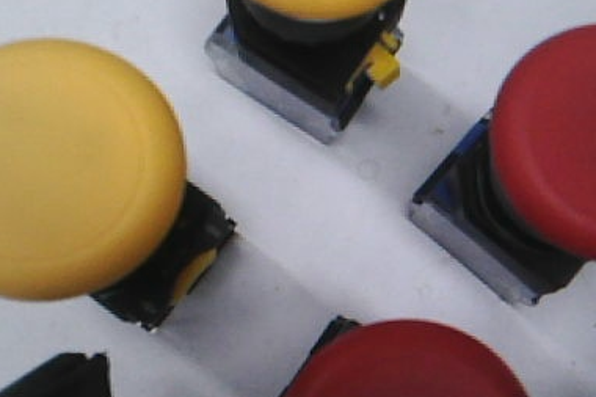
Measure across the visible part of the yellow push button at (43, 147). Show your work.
True size ≈ 3.7 cm
Opposite edges: (43, 40), (43, 298)
Size in the image = 298 - 40 = 258 px
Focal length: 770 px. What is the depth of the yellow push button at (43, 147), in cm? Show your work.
Distance from the camera = focal length · true size / size in the image = 770 · 3.7 / 258 = 11.0 cm
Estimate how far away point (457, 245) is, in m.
0.177
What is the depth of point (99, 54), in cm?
11.3
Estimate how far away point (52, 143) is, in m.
0.108
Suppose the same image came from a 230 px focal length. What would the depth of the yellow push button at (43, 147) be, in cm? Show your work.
Distance from the camera = focal length · true size / size in the image = 230 · 3.7 / 258 = 3.3 cm
